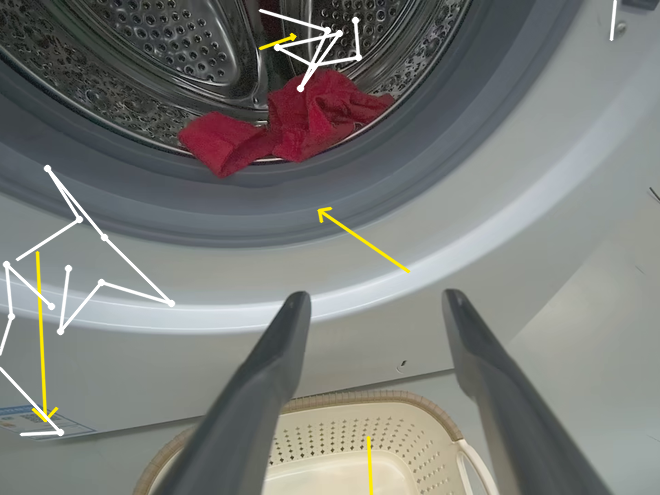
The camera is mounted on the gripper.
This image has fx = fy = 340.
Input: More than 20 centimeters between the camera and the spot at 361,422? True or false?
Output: true
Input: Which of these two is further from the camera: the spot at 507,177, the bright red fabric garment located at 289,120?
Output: the bright red fabric garment located at 289,120
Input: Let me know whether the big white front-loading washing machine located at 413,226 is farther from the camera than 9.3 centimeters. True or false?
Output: true
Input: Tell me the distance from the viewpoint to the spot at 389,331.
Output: 30.2 centimeters
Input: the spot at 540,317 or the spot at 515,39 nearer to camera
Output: the spot at 515,39
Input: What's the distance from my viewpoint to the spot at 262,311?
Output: 26.4 centimeters
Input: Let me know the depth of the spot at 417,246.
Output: 24.0 centimeters
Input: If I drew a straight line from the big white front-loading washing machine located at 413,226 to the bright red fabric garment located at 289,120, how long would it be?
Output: 11.3 centimeters
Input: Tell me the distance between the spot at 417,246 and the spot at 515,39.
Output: 14.0 centimeters
